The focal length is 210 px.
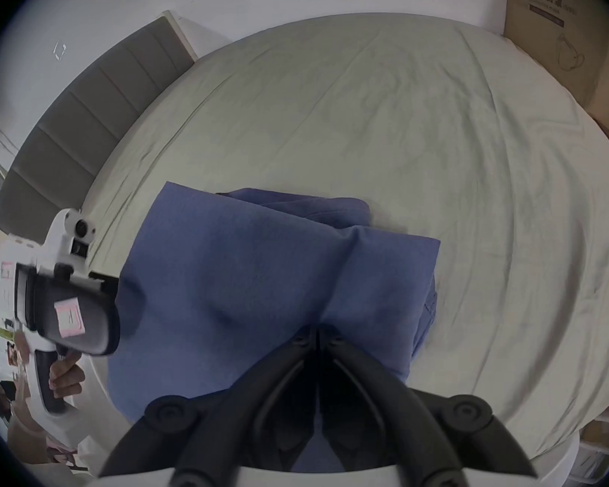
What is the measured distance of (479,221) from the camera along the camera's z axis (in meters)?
0.121

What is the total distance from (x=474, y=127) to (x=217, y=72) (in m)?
0.594

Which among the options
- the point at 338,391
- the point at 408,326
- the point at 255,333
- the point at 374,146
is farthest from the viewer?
the point at 374,146

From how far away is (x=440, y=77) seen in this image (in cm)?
19.1

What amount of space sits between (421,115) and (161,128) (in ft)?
1.633

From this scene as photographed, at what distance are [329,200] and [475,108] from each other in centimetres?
21.9

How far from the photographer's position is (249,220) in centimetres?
13.7

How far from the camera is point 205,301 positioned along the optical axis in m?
0.141

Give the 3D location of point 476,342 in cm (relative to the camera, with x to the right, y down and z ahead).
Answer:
(10.9, 6.5, 9.5)

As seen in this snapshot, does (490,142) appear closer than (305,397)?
No

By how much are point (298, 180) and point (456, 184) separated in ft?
0.442

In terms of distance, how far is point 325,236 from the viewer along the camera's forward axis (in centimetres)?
12.6

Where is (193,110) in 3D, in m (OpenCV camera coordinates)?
(-0.224, -0.262, 0.329)

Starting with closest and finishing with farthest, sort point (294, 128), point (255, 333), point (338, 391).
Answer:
point (338, 391) < point (255, 333) < point (294, 128)

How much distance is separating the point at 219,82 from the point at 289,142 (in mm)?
351

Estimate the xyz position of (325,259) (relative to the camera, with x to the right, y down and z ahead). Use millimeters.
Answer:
(12, 10, 125)

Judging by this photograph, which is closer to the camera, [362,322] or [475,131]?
[362,322]

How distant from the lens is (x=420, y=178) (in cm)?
14.7

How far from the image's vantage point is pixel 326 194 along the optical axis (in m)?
0.166

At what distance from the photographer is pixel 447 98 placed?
17.3 centimetres

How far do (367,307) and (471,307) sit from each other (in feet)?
0.244

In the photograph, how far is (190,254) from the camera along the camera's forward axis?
142 millimetres

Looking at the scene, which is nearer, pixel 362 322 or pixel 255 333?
pixel 362 322
